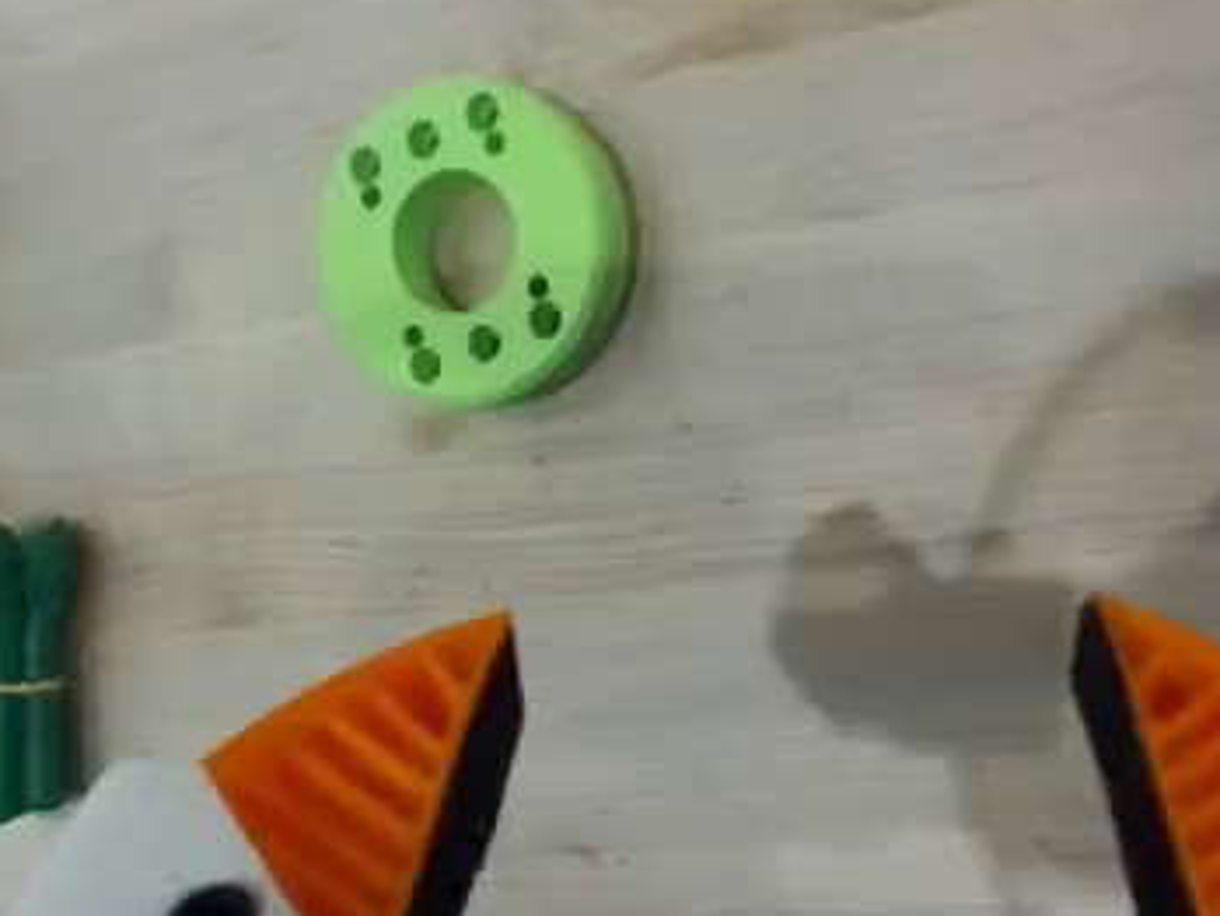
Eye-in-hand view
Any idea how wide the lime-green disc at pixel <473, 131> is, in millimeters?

91 mm

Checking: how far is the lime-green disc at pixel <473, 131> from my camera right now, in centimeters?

34.2 cm

